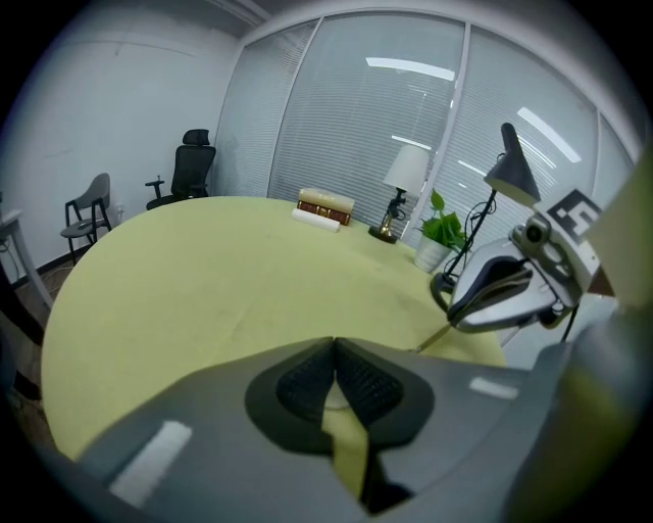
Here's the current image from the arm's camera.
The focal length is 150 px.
Depth reading at the surface at (408, 306)? No need to be exact. Say it as you would aloud. Ten inches.
how far apart the surface at (349, 370) and the surface at (304, 146)
No need to be exact. Say it as you would aloud. Forty-six inches.
Which one is more distant from the lens: the surface at (278, 302) or the surface at (293, 229)? The surface at (293, 229).
which one is more distant the surface at (371, 324) or the surface at (349, 370) The surface at (371, 324).
Is the surface at (304, 146) nearer than 60 inches to the camera or not? True or false? True.
